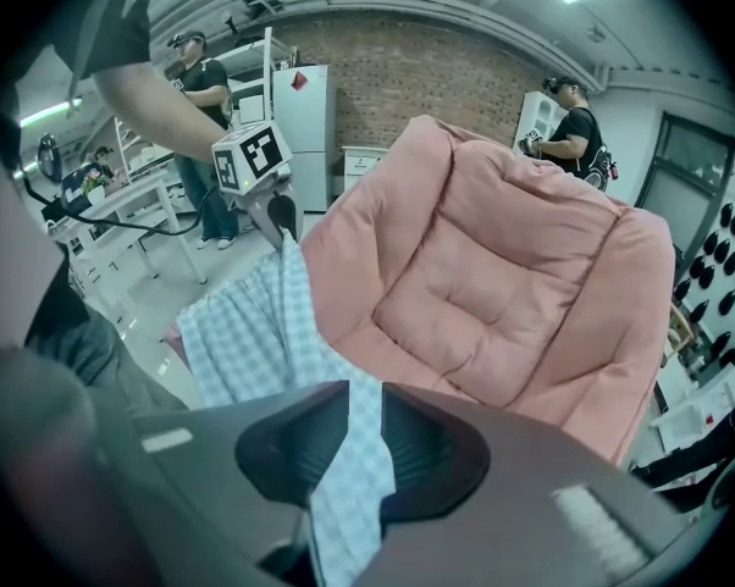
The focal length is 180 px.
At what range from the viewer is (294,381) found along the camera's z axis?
18.0cm

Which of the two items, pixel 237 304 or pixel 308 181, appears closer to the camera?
pixel 237 304

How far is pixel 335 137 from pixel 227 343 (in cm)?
252.7

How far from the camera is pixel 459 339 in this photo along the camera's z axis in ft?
1.182

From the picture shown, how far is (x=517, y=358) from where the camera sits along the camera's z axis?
28.2cm

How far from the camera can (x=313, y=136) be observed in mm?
1426

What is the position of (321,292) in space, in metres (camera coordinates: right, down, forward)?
(-0.077, -0.002, 0.304)

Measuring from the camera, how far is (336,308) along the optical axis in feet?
1.079

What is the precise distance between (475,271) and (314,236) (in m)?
0.335

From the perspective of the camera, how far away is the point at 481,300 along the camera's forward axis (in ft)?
1.149

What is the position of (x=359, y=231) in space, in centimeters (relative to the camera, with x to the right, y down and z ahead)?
(-1.5, -11.9, 34.0)

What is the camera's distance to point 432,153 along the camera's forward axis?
0.330m

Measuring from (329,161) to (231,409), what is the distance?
2.286 meters

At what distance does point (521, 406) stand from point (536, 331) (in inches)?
5.58

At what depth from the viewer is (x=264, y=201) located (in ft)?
0.788

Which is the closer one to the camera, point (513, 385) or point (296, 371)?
point (296, 371)

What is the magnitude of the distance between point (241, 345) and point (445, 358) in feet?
1.221

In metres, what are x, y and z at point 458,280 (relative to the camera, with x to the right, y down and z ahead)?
(0.196, -0.029, 0.371)

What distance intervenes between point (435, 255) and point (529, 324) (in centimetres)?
23.8

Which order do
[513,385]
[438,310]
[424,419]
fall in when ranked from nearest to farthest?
1. [424,419]
2. [513,385]
3. [438,310]

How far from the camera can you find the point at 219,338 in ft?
0.636

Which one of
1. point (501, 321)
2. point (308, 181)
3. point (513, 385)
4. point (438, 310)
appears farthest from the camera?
point (308, 181)

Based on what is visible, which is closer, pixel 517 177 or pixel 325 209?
pixel 517 177
